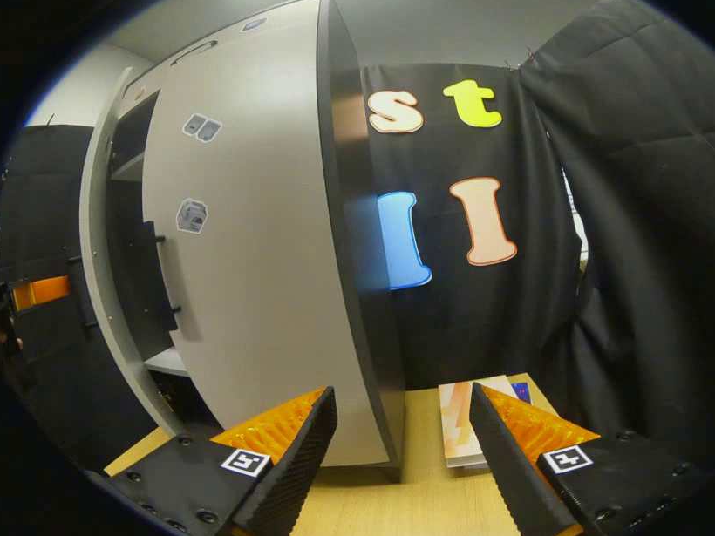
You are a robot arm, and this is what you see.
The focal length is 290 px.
closer to viewer the flat printed booklet at pixel [456, 424] vs the point at [478, 206] = the flat printed booklet at pixel [456, 424]
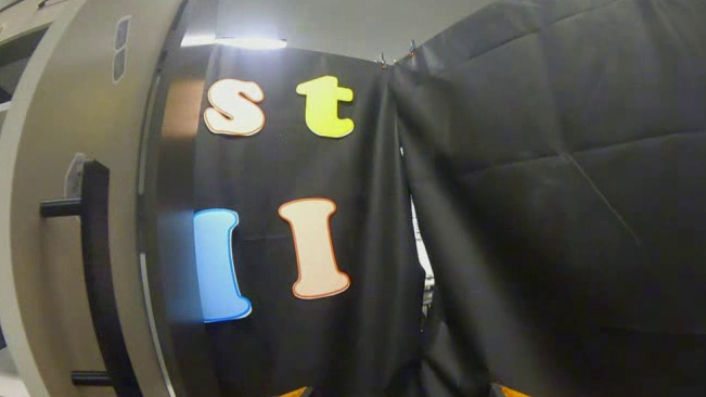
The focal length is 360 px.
closer to viewer the black cloth wall at pixel [629, 205] vs the point at [530, 332] = the black cloth wall at pixel [629, 205]
